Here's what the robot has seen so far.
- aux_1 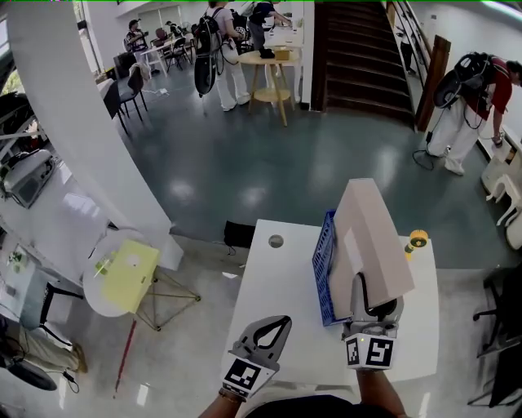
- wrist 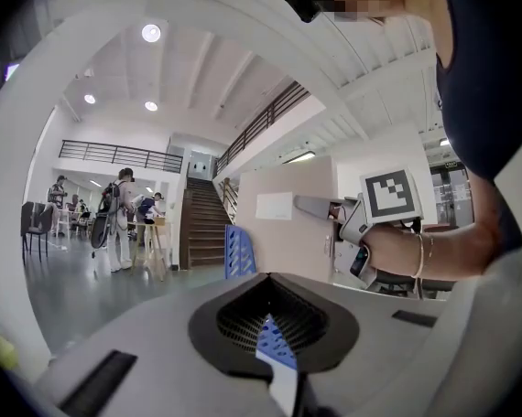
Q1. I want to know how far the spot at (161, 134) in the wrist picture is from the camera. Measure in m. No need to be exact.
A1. about 5.25 m

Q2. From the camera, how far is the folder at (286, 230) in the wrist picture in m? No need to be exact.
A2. about 0.26 m

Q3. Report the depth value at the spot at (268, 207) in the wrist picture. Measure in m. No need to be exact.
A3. about 0.29 m

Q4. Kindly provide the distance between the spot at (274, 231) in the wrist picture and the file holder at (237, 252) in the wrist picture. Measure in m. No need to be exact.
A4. about 0.12 m

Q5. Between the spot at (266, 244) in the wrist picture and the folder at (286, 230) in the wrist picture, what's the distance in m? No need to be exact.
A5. about 0.06 m

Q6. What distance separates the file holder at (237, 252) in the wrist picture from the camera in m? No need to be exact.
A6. about 0.33 m

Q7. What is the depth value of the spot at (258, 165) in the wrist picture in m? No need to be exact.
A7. about 4.30 m

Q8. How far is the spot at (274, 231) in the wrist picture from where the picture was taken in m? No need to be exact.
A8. about 0.28 m

